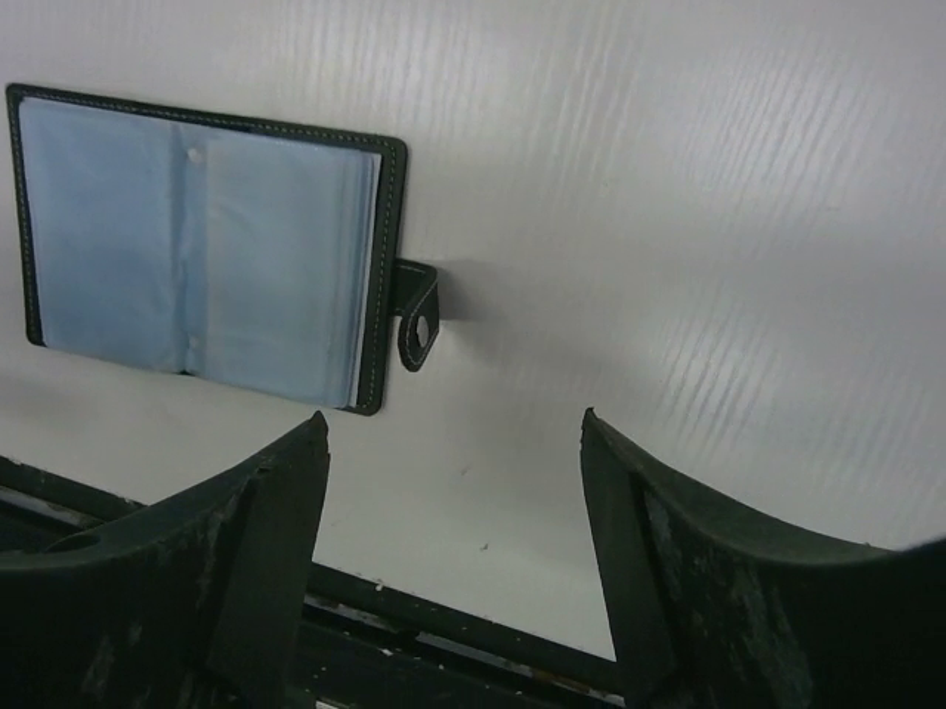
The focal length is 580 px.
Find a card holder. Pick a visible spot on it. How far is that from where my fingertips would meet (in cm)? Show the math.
Where the fingertips would meet: pixel (453, 434), depth ≈ 14.9 cm
Card holder: pixel (215, 247), depth ≈ 21.5 cm
Forward = object depth − fingertip depth = 21.5 − 14.9 = 6.6 cm
Right of the fingertips ≈ -9.1 cm
Down from the fingertips ≈ -6.1 cm
Distance = √(forward² + right² + down²) = √(6.6² + (-9.1)² + (-6.1)²) = 12.8 cm
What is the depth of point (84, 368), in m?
0.252
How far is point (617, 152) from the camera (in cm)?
18.8
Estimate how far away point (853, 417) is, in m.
0.198
